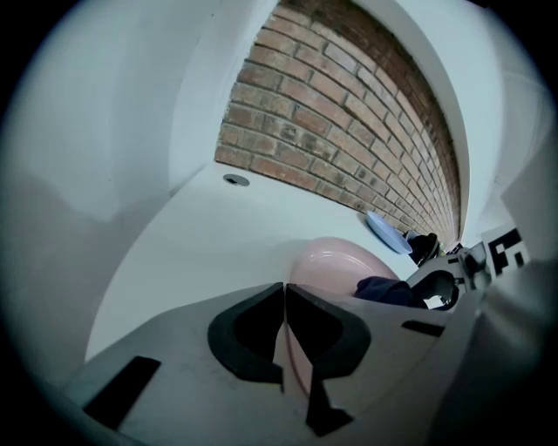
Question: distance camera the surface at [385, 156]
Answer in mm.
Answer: It's 411mm away.

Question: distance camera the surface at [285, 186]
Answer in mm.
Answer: It's 401mm away.

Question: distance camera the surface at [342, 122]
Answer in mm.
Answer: It's 328mm away.

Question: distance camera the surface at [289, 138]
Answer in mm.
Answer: It's 344mm away.

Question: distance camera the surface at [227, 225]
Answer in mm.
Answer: It's 179mm away.

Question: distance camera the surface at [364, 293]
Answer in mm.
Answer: It's 134mm away.

